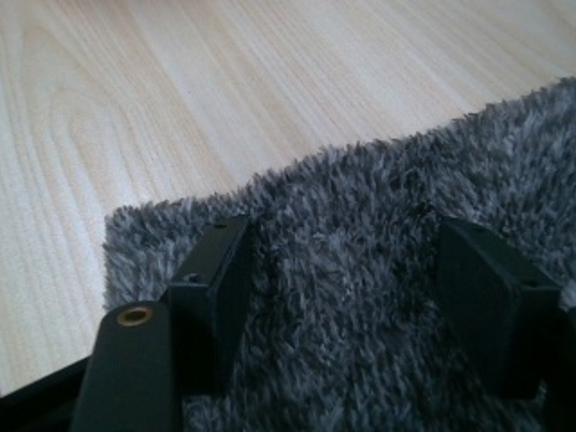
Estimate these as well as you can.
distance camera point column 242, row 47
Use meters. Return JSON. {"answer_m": 0.149}
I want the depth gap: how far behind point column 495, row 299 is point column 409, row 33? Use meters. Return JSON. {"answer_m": 0.087}
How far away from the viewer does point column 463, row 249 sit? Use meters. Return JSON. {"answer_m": 0.073}
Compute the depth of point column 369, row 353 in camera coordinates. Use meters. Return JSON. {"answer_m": 0.079}
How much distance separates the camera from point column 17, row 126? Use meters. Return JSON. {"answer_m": 0.140}
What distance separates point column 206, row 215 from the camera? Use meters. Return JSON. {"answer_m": 0.103}
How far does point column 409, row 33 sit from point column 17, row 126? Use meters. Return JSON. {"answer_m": 0.147}
